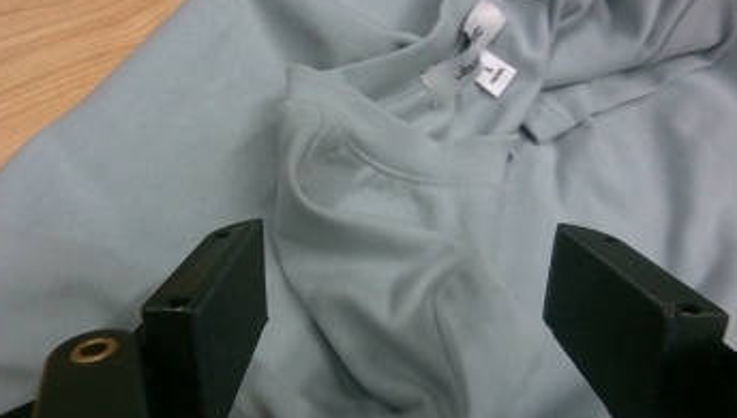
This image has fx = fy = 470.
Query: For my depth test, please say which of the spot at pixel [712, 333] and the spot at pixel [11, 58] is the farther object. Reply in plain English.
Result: The spot at pixel [11, 58] is the farther one.
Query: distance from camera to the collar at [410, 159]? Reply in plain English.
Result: It's about 153 mm away.
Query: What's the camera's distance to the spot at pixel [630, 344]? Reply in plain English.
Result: Roughly 76 mm from the viewpoint.
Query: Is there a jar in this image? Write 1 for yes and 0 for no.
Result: 0
